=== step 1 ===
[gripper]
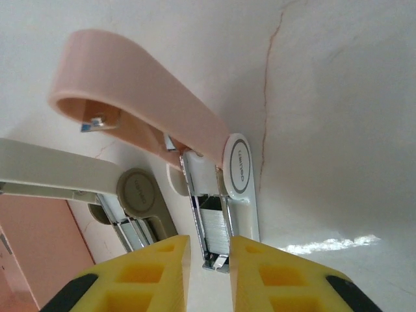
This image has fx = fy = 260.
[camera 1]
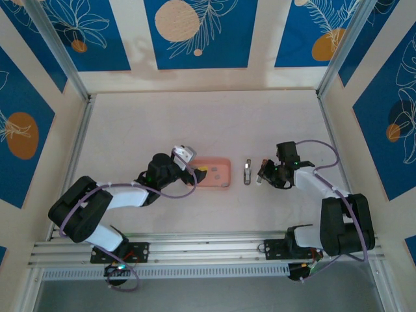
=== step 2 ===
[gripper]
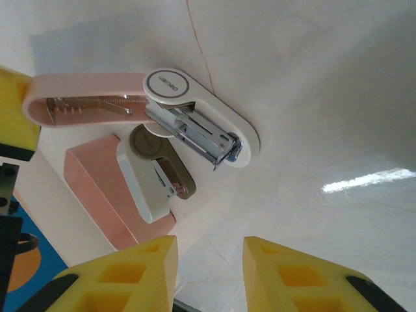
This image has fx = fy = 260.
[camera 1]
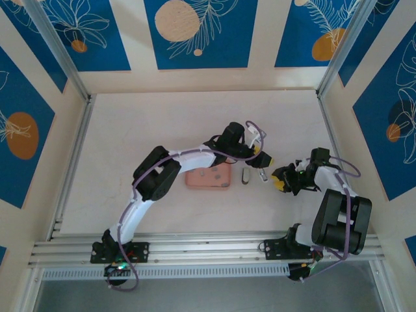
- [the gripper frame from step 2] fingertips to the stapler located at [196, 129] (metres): 0.055
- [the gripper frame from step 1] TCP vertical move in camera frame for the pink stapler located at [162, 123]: up
